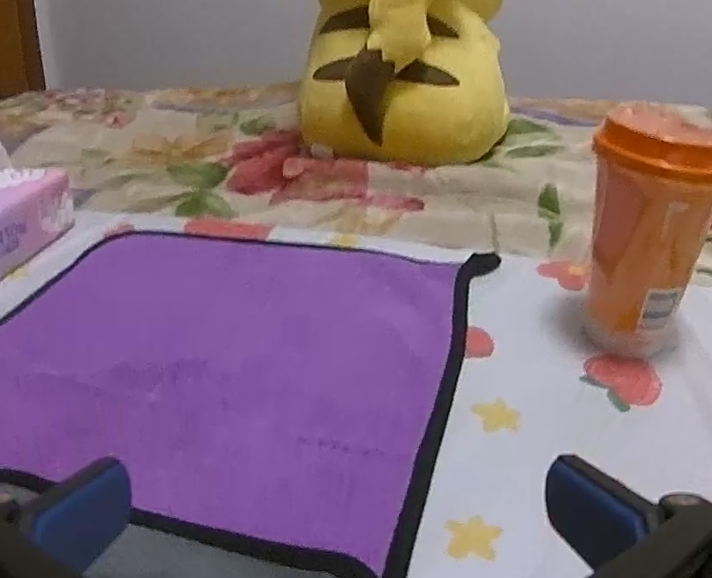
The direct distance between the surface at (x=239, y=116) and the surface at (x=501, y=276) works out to 57.5 cm.
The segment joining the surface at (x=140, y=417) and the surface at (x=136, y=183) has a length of 43.1 cm.
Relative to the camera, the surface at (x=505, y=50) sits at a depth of 155.0 cm.
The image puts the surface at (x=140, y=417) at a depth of 30.5 cm.
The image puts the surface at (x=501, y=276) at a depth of 44.1 cm.
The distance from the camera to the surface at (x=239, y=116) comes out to 88.7 cm.
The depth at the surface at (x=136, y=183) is 67.2 cm.
